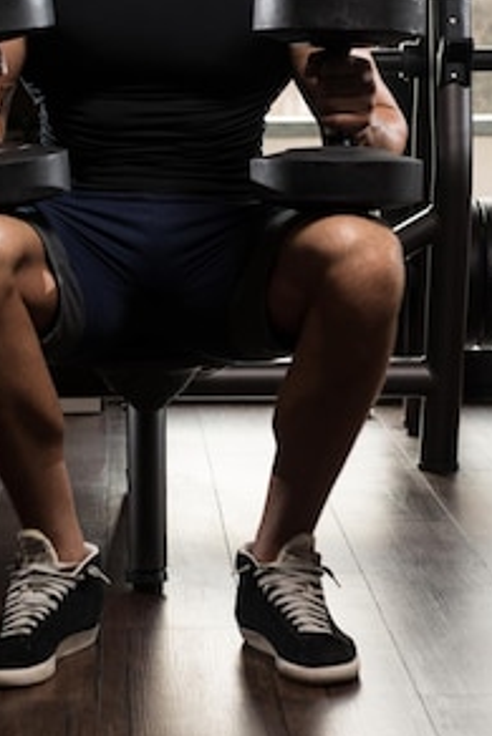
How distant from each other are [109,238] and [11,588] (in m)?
0.43

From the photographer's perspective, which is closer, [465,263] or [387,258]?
[387,258]

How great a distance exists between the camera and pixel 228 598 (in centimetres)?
259

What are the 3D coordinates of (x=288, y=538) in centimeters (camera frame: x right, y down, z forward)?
(5, 20, 236)

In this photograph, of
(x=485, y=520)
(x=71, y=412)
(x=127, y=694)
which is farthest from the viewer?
(x=71, y=412)

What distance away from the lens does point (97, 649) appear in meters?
2.34

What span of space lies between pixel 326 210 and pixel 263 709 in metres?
0.56

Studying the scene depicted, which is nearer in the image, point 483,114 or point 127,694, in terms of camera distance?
point 127,694

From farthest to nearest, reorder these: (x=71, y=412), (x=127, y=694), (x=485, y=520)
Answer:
(x=71, y=412)
(x=485, y=520)
(x=127, y=694)

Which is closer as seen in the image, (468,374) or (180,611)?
(180,611)

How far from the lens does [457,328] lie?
3313 mm

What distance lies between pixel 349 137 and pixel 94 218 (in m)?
0.33

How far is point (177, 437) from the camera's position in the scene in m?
3.74

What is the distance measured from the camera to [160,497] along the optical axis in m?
2.60

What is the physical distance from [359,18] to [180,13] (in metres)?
0.35

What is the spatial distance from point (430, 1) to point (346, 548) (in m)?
1.00

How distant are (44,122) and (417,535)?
0.87 meters

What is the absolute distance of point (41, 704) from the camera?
215 centimetres

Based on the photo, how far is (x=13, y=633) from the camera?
2244 mm

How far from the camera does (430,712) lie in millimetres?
2129

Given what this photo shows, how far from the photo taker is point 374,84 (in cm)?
226

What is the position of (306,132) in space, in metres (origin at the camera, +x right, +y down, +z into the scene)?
(0.13, -0.51, 4.22)

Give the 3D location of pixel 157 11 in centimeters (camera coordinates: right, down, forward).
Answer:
(-11, -44, 238)
